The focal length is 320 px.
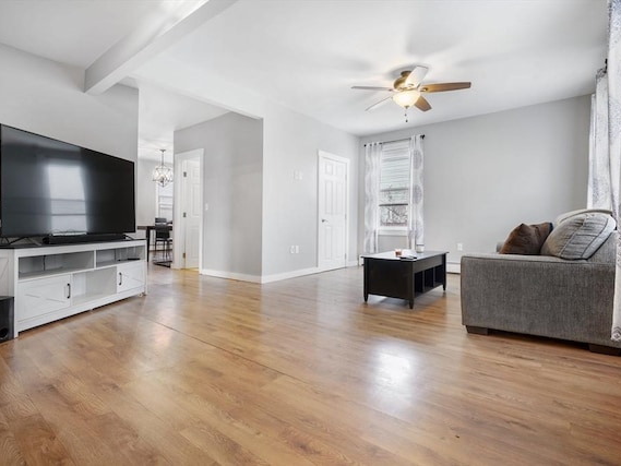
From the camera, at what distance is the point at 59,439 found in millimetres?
1218

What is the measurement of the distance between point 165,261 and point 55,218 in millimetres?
4109

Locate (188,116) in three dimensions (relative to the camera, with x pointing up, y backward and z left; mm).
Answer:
(1875, -5171, 1963)

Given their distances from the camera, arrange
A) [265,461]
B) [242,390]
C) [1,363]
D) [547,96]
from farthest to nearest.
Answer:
[547,96] → [1,363] → [242,390] → [265,461]

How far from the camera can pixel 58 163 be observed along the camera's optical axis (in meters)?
2.81

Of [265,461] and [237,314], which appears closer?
[265,461]

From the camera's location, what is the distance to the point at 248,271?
4.66 meters

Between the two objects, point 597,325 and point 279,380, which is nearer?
point 279,380

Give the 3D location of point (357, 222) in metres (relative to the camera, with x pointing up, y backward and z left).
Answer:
(0.22, -6.51, -0.95)

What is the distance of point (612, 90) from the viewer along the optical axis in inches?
76.6

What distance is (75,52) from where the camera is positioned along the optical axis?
10.2ft

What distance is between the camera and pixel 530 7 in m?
2.51

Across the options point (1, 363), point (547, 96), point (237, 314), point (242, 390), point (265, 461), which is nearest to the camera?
point (265, 461)

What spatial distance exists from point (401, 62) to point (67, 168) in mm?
3392

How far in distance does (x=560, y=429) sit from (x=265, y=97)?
4.44 meters

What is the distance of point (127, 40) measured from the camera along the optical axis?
9.27ft

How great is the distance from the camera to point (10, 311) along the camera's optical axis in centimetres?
227

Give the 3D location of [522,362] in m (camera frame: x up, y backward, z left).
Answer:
(-0.78, -1.91, -1.27)

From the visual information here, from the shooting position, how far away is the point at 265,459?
111 cm

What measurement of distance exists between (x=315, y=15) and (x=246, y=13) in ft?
1.86

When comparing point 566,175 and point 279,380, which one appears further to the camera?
point 566,175

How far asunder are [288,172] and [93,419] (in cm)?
399

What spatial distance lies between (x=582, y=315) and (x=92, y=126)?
15.6ft
